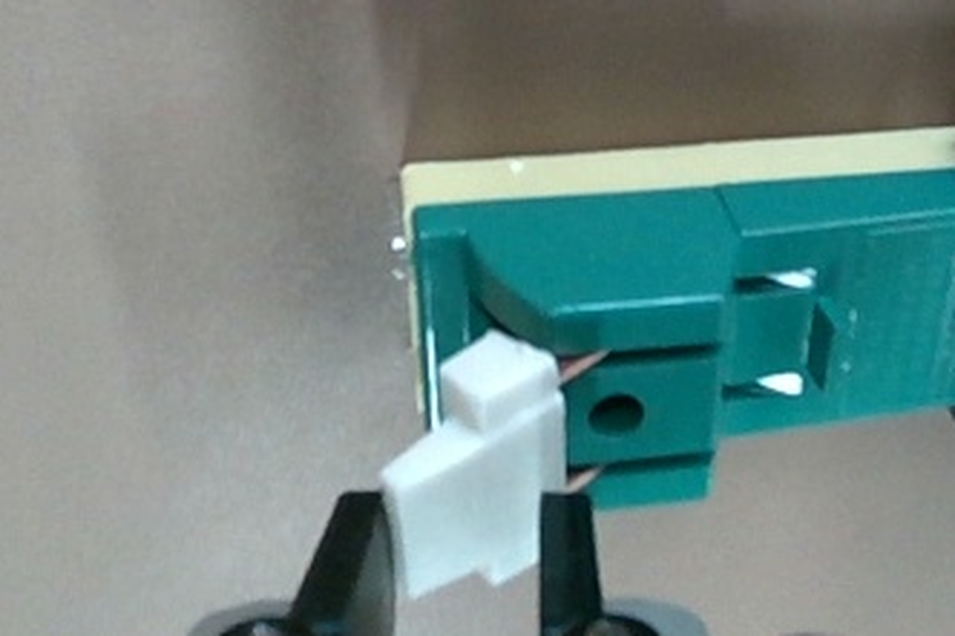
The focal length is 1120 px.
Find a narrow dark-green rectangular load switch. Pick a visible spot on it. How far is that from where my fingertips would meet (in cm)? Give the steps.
Where the fingertips would meet: at (465, 571), depth ≈ 16.4 cm
Narrow dark-green rectangular load switch: at (792, 283), depth ≈ 18.1 cm
Forward = object depth - fingertip depth = 18.1 - 16.4 = 1.7 cm
Right of the fingertips ≈ 5.2 cm
Down from the fingertips ≈ -4.1 cm
Straight-line distance = √(forward² + right² + down²) = √(1.7² + 5.2² + (-4.1)²) = 6.8 cm
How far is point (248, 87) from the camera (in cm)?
18.1
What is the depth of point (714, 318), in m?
0.17
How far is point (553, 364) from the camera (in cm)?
16.1
